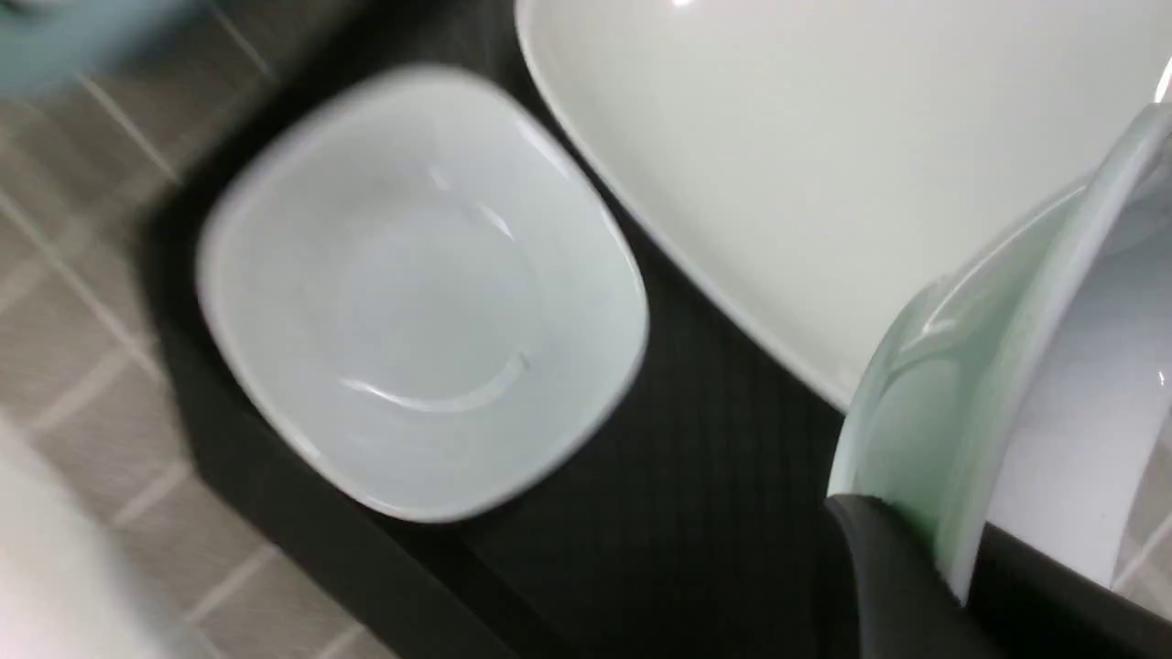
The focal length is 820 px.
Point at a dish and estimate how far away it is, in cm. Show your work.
Pixel: (425, 300)
Edge pixels: (294, 127), (555, 466)
Size in the image = sqrt((555 - 294)^2 + (466 - 127)^2) = 428 px
Actual size: about 13.3 cm
Distance from the camera = focal length * actual size / size in the image = 820 * 13.3 / 428 = 25.5 cm
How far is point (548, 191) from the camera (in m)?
0.278
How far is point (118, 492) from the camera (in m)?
0.268
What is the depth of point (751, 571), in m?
0.300
